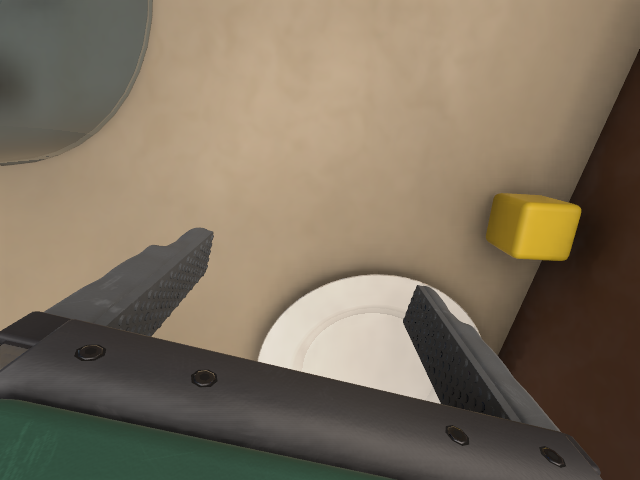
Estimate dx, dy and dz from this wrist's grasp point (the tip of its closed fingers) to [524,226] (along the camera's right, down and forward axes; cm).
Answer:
(16.7, -3.1, 8.7)

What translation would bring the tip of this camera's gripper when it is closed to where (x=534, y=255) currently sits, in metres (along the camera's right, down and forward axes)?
(0.179, -0.008, 0.094)

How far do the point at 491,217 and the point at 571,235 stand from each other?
0.063m

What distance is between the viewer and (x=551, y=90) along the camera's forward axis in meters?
0.293

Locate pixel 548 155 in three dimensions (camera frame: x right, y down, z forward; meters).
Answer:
(0.207, -0.076, 0.309)

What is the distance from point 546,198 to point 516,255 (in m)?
0.061

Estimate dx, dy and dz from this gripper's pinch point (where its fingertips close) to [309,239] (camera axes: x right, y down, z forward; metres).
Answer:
(-0.006, -0.021, 0.146)

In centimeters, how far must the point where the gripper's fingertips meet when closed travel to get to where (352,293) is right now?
15.2

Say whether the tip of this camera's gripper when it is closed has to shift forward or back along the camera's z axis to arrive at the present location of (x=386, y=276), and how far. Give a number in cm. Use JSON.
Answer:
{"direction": "forward", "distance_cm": 13.8}

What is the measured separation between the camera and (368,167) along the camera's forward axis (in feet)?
1.021

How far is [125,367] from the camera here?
61 mm

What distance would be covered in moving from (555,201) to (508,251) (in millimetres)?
54

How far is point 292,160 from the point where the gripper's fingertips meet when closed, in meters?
0.156

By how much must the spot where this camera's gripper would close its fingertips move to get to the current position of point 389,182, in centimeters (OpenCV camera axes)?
(6.8, -7.4, 13.1)

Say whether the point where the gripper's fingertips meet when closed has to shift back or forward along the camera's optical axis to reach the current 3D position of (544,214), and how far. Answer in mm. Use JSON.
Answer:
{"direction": "forward", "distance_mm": 84}

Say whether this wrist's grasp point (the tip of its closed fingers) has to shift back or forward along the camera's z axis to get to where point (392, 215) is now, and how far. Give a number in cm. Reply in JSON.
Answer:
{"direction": "forward", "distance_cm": 14.0}

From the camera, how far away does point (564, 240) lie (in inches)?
10.82

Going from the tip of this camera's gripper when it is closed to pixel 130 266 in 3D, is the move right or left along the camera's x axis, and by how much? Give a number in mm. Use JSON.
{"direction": "left", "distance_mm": 60}

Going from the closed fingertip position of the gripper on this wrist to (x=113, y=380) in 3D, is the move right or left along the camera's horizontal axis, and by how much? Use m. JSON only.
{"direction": "left", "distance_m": 0.030}

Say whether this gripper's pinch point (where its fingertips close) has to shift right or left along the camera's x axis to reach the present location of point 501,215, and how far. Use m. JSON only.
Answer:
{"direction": "right", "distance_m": 0.164}
